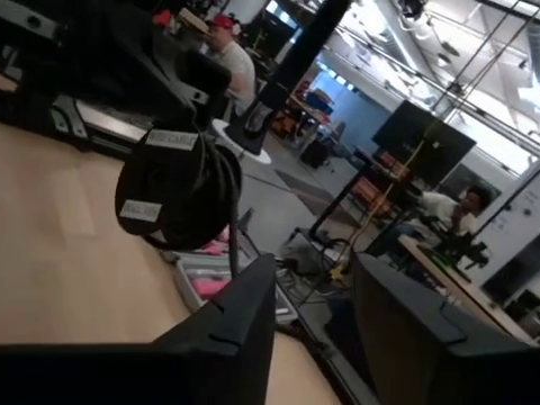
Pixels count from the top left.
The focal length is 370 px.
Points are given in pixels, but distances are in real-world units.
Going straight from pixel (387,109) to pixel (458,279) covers 350 cm.
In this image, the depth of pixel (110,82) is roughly 21 cm.
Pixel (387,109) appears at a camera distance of 528 cm.
